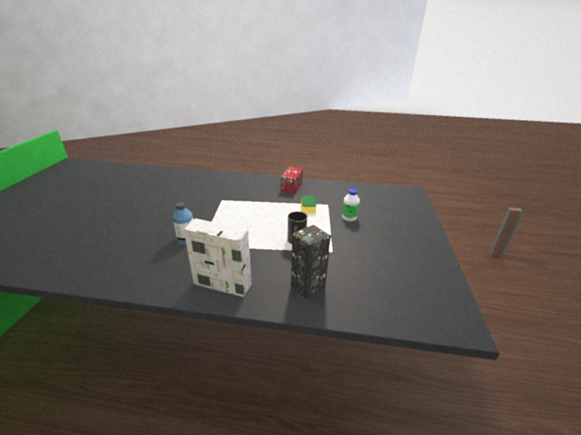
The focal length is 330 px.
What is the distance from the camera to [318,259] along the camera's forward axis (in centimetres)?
87.8

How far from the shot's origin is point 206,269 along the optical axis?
3.005ft

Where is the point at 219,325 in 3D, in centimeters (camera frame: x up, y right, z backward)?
(-52.7, -34.5, -158.4)

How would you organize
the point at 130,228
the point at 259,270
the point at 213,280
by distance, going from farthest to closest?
the point at 130,228, the point at 259,270, the point at 213,280

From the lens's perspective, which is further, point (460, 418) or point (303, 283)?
point (460, 418)

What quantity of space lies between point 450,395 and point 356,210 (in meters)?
0.843

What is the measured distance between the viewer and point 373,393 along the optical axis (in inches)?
51.63

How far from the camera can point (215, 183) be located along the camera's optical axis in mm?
1547

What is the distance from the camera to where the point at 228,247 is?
84.7cm

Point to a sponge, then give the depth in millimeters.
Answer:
[309,204], 1312 millimeters

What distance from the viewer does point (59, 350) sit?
57.12 inches

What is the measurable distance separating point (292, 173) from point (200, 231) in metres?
0.700

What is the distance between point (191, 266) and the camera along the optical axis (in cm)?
93.1

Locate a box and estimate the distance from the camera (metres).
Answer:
(291, 180), 1.435 metres

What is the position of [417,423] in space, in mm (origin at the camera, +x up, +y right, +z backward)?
(-774, 474, -1217)

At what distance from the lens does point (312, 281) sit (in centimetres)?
90.7

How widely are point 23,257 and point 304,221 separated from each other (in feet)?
3.041

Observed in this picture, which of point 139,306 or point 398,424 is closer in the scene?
point 139,306

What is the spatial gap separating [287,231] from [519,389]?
1.176 m
